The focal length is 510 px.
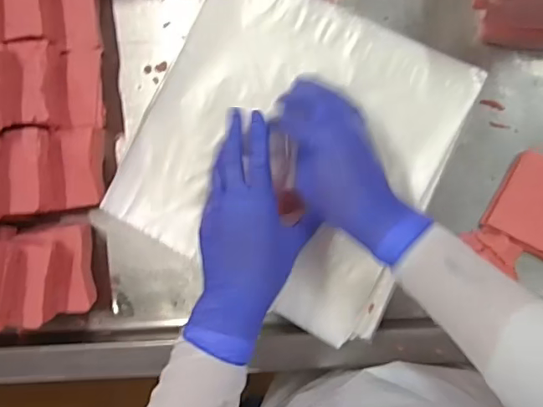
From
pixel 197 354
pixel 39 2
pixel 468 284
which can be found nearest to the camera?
pixel 468 284

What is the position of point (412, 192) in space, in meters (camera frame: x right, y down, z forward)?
(0.133, -0.011, 0.479)

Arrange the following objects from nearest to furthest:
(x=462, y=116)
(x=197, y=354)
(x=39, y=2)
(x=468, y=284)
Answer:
(x=468, y=284)
(x=197, y=354)
(x=462, y=116)
(x=39, y=2)

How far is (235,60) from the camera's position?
1.692 feet

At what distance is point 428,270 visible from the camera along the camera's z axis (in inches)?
14.99

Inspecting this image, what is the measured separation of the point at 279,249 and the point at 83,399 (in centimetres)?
178.4

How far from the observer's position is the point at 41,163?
562mm

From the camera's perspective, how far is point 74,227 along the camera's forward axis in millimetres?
588

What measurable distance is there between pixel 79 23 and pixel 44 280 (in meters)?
0.29

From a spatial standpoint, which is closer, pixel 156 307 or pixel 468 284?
pixel 468 284

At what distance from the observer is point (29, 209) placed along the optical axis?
0.55 metres

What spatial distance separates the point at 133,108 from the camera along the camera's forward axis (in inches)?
23.86

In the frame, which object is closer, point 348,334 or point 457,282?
point 457,282

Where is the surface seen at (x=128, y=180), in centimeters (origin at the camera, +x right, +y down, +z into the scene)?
(-14.5, -2.5, 53.4)

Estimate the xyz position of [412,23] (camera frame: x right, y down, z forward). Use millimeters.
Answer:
(157, -199, 547)

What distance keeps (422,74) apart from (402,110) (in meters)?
0.04

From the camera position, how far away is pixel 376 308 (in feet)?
1.61

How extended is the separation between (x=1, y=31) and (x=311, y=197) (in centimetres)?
39.7

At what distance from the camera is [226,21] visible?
1.690ft

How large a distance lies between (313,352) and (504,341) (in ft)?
0.74

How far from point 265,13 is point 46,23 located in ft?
0.84

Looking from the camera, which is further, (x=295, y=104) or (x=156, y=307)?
(x=156, y=307)

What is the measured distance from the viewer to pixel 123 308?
1.992 ft
